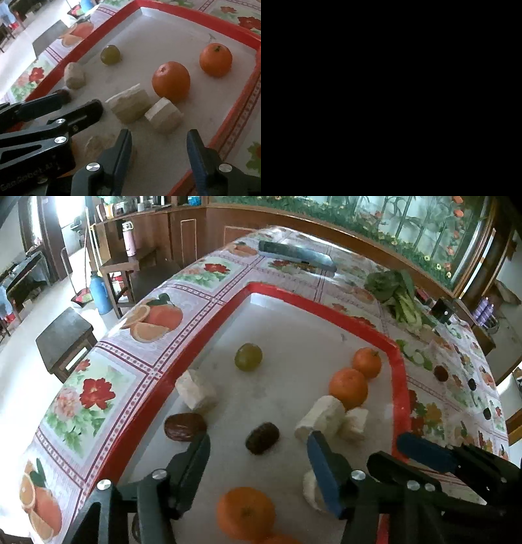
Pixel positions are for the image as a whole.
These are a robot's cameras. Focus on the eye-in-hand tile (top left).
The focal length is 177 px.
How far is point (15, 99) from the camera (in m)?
0.229
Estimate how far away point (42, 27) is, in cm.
221.5
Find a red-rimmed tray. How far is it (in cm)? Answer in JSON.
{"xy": [187, 12], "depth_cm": 20.7}
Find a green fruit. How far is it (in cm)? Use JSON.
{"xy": [110, 54], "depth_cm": 20.8}
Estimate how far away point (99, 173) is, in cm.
7.1
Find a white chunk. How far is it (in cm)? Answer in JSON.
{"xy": [164, 115], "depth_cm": 14.1}
